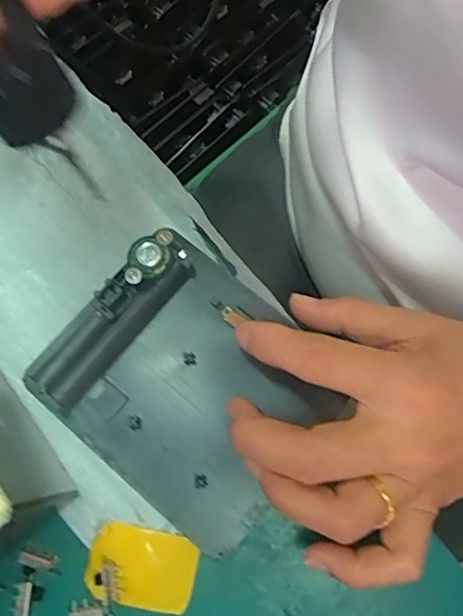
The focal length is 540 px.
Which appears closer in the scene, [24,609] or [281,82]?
[24,609]

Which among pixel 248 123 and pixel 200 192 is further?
pixel 248 123

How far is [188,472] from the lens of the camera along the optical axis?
262 millimetres

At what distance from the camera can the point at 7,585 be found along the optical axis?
0.253m

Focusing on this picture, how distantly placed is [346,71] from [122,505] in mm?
242

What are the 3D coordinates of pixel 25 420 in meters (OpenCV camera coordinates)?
(-0.103, 0.056, 0.274)

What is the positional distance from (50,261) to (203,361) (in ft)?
0.325

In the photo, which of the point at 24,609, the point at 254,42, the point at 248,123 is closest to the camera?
the point at 24,609

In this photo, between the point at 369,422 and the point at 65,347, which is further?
the point at 65,347

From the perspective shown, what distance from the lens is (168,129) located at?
616 millimetres

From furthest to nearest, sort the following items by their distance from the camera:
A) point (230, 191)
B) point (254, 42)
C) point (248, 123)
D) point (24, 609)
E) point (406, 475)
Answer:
point (254, 42) > point (248, 123) > point (230, 191) > point (24, 609) > point (406, 475)

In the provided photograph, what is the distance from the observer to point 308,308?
27.0 cm

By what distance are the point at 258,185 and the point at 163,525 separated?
300 millimetres

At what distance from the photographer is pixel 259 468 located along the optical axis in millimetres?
231

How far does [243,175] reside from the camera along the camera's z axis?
47.8 cm

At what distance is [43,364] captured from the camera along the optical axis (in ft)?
0.895

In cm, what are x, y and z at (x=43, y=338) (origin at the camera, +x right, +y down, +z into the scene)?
(-9.7, 1.5, 28.3)

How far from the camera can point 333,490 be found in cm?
21.4

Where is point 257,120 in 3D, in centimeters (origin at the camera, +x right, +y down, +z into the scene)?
(2.9, -20.3, 58.1)

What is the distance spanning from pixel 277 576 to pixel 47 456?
12.3cm

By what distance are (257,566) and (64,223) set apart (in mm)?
201

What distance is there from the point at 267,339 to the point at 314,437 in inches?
1.90

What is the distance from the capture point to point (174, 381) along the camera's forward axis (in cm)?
27.7
